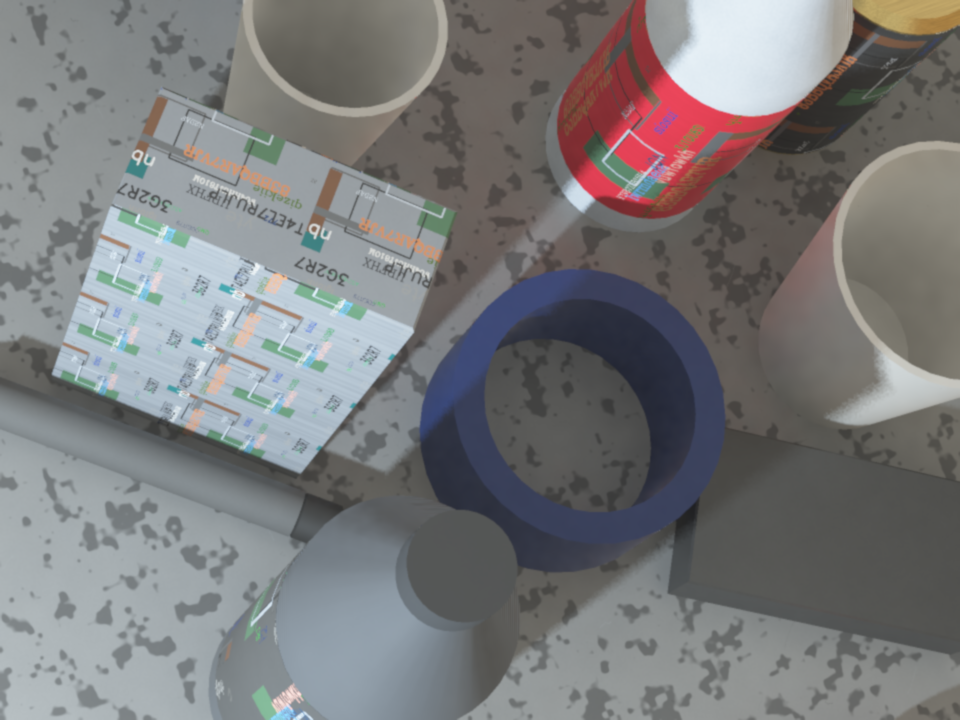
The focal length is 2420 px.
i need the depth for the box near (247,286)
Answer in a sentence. The camera is separated from the box near (247,286) by 27.3 in.
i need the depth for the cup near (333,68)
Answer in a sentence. The camera is separated from the cup near (333,68) by 34.0 in.
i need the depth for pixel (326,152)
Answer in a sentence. The camera is separated from pixel (326,152) by 31.9 in.
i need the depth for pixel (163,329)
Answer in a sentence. The camera is separated from pixel (163,329) by 29.5 in.
